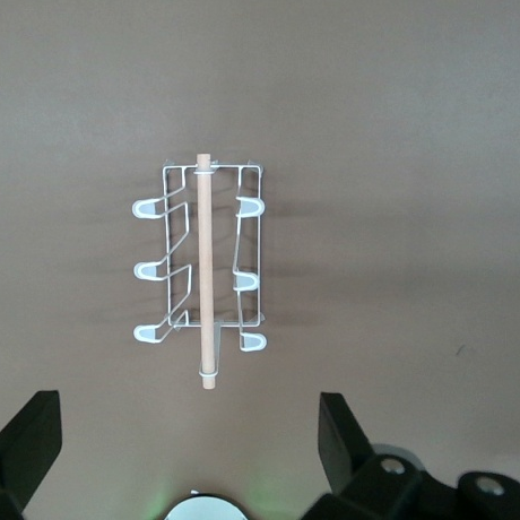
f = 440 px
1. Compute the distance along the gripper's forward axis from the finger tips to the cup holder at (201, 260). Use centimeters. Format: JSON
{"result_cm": 28.4}
